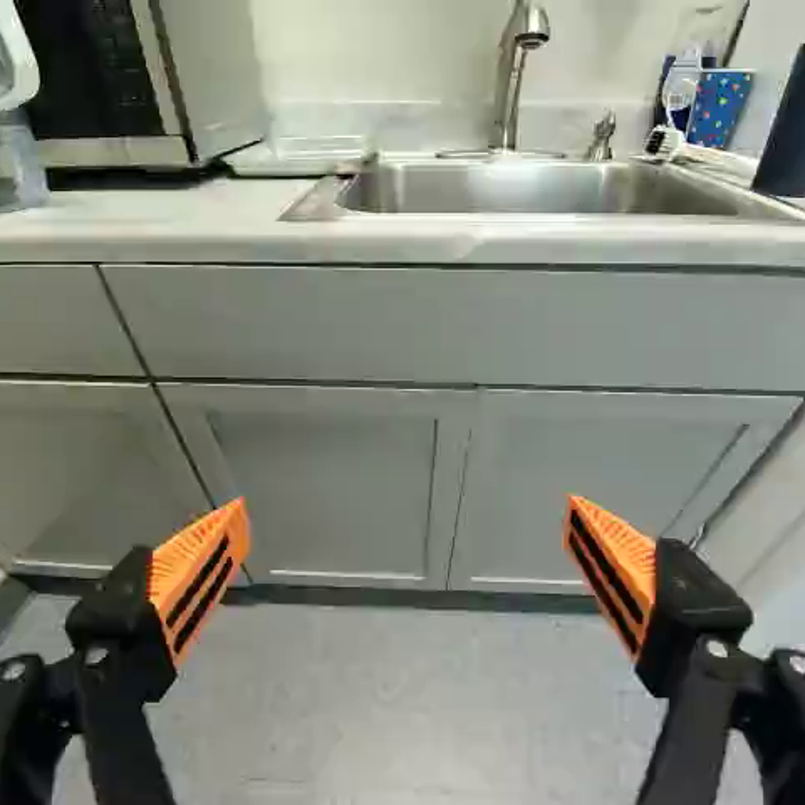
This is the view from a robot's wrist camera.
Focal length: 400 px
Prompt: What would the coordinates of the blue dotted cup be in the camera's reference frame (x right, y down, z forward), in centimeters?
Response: (55.5, -56.4, 66.8)

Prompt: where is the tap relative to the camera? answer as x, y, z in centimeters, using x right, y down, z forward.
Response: (17.0, -53.0, 53.8)

